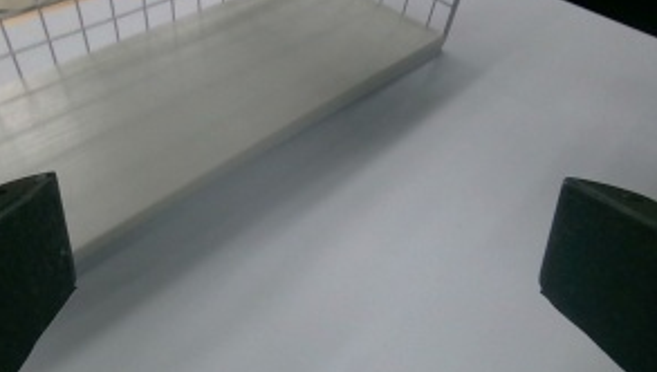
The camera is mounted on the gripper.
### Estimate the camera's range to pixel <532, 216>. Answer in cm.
31.0 centimeters

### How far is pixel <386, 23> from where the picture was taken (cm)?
42.0 centimeters

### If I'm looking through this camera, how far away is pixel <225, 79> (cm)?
33.8 centimeters

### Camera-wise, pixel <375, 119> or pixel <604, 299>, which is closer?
Pixel <604, 299>

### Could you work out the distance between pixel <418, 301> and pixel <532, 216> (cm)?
10.3 centimeters

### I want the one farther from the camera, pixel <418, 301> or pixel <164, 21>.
Pixel <164, 21>

